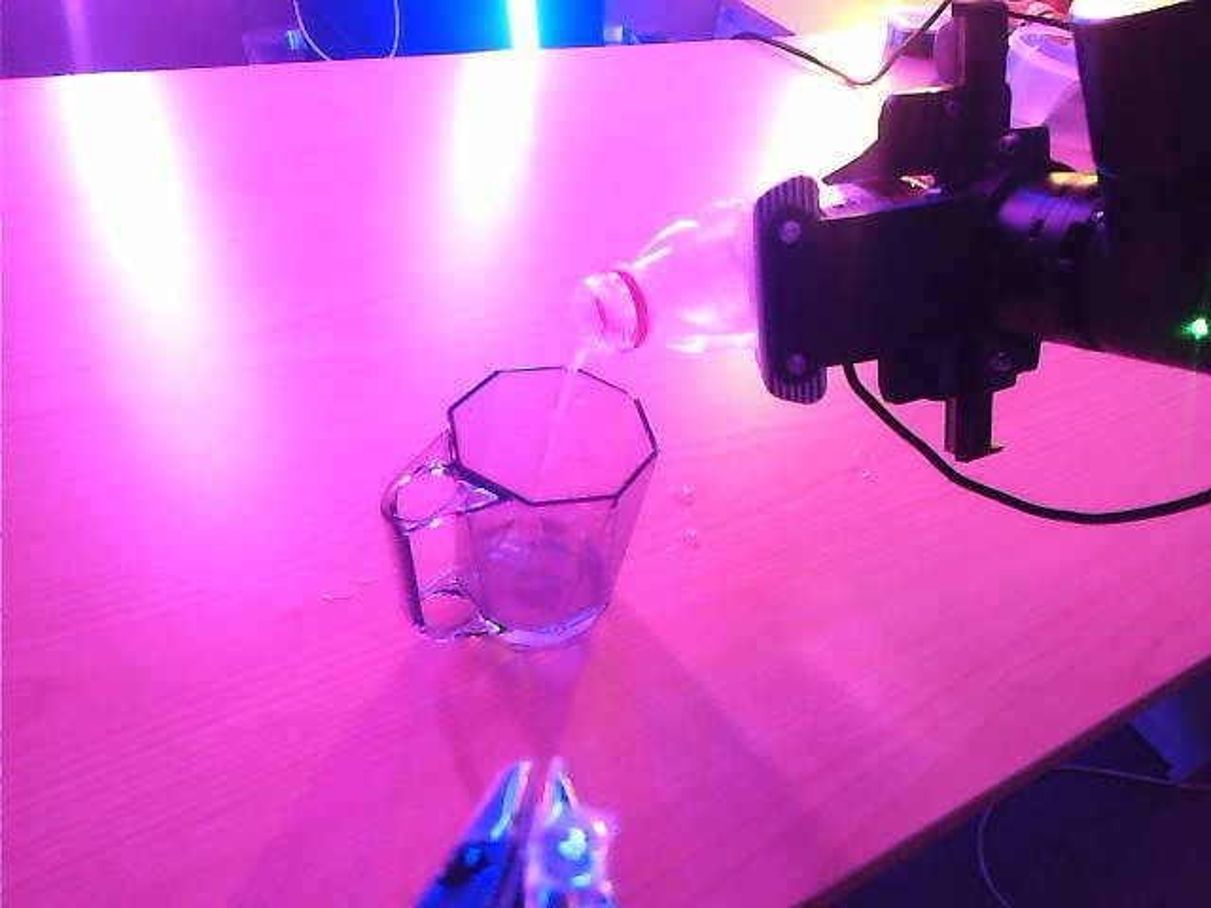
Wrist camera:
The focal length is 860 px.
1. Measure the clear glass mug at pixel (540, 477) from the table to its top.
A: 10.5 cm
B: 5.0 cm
A
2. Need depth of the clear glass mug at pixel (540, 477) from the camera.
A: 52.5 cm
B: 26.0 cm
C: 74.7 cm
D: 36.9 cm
D
